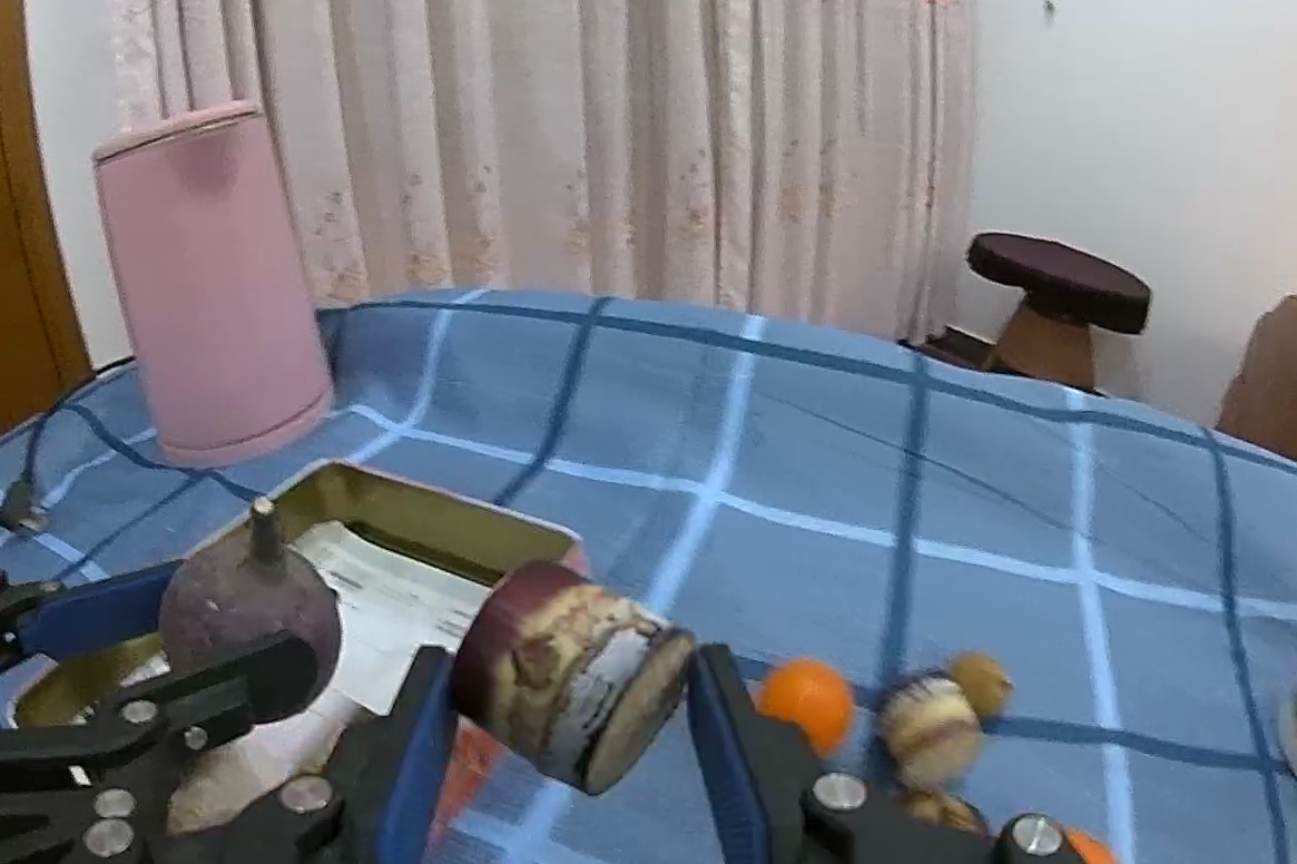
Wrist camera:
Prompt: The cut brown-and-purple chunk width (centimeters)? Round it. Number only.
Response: 4

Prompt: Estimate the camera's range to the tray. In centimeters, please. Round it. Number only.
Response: 32

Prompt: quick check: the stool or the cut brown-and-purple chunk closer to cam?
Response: cut brown-and-purple chunk

